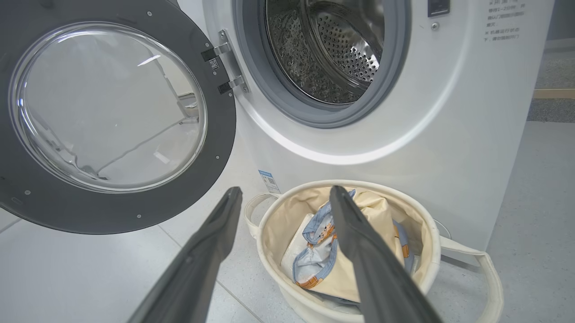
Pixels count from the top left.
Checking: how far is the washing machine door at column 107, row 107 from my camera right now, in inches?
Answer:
Approx. 15.3 inches
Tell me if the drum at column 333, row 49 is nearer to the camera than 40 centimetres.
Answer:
Nope
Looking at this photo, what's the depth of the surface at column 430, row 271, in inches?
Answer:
Approx. 10.7 inches
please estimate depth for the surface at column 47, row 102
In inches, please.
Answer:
Approx. 13.2 inches
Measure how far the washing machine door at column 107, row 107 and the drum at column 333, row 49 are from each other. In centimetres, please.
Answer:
Approx. 64.8 centimetres
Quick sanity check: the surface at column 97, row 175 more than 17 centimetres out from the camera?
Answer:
Yep
